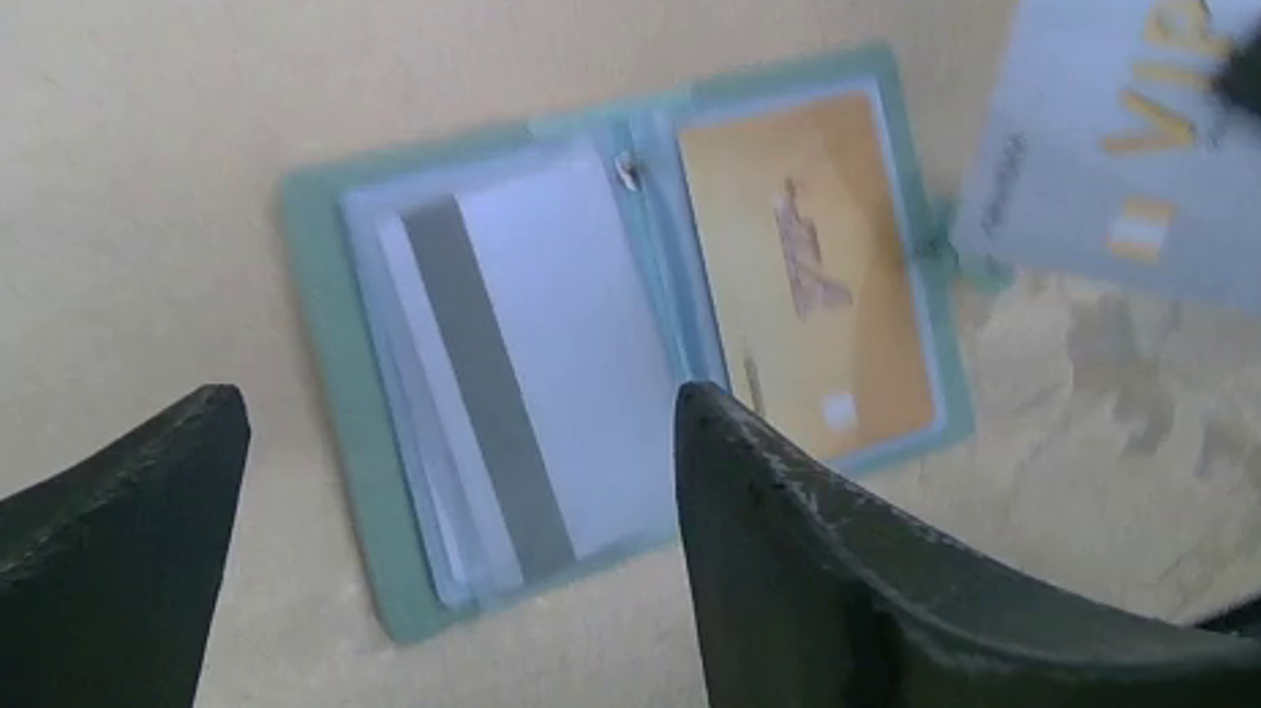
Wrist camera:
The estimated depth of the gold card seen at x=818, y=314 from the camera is 265 millimeters.
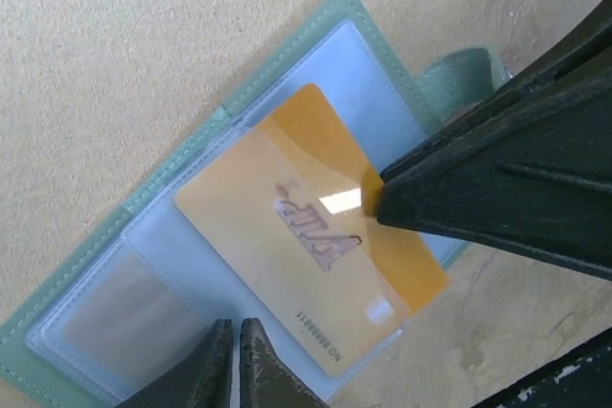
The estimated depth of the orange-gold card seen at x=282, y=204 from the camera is 150 millimeters.
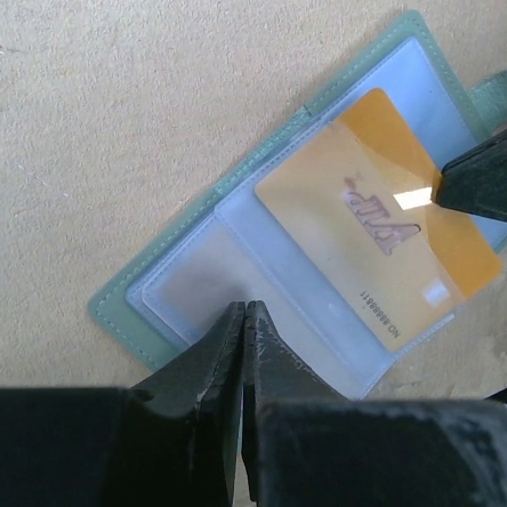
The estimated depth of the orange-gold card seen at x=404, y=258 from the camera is 165 millimeters.
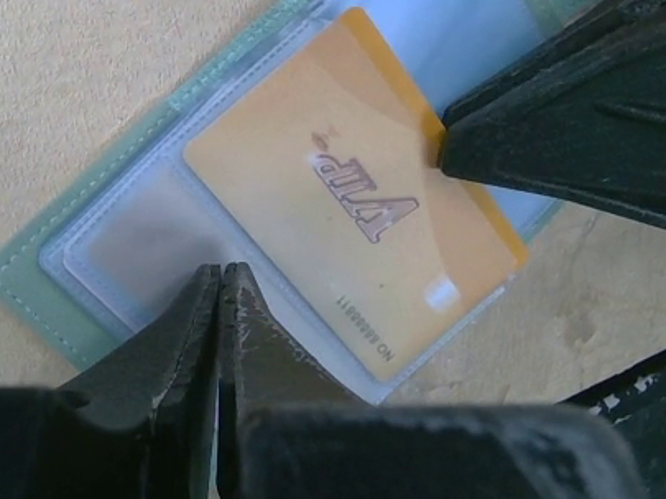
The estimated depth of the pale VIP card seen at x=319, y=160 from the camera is 153 millimeters.
